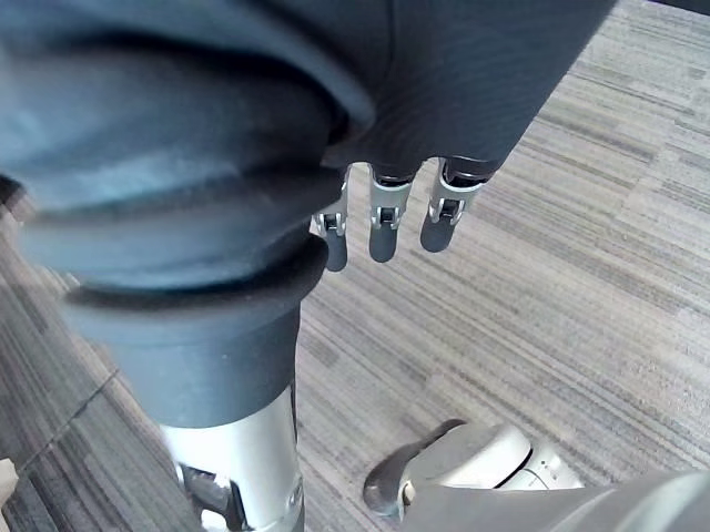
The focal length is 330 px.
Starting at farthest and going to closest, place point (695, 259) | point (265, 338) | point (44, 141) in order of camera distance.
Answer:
point (695, 259)
point (265, 338)
point (44, 141)

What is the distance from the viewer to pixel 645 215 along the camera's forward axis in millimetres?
523

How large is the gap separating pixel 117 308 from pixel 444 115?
0.07 meters

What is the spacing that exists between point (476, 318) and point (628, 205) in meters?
0.31

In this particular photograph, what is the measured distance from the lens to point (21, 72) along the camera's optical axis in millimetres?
37

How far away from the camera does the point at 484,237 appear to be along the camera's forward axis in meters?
0.56

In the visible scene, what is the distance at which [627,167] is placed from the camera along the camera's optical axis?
552 mm

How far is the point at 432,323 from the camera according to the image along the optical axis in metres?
0.53

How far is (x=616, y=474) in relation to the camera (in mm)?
427

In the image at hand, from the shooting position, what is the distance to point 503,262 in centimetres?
54.2

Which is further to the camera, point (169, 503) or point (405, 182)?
point (169, 503)

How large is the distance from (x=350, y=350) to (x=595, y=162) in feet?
1.71

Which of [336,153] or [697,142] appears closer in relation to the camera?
[336,153]

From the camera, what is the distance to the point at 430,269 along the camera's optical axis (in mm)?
561

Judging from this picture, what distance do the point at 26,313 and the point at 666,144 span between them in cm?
125.2

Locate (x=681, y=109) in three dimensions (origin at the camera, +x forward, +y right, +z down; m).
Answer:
(0.566, 0.580, -0.296)

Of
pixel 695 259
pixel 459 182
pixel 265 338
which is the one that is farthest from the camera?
pixel 695 259

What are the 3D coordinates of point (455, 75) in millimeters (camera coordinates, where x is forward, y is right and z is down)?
(63, 20, -38)

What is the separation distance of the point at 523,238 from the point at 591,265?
0.10 metres

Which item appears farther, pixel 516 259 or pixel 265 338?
pixel 516 259

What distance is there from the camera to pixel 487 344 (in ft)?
1.66

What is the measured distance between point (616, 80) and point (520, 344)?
53.1 cm

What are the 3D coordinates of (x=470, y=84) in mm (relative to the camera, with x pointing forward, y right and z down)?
(66, 24, -38)
